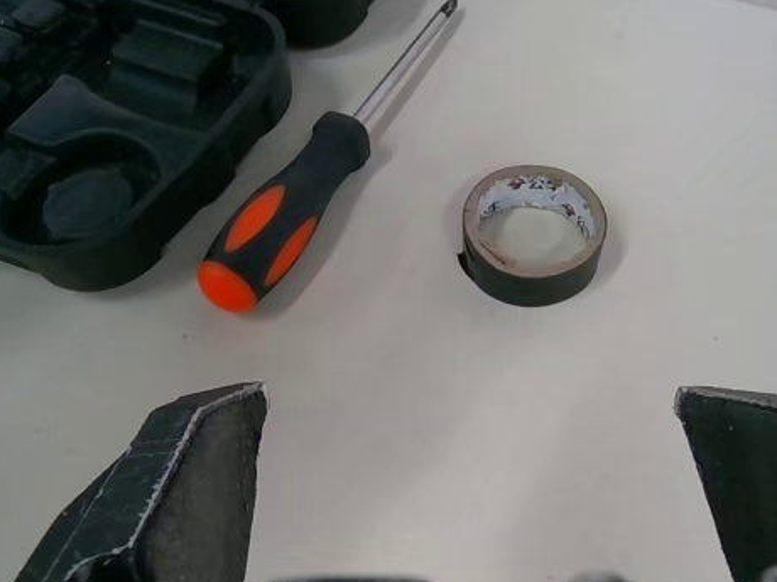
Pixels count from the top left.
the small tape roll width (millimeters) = 54
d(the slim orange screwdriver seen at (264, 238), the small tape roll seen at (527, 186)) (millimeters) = 110
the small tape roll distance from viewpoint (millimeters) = 278
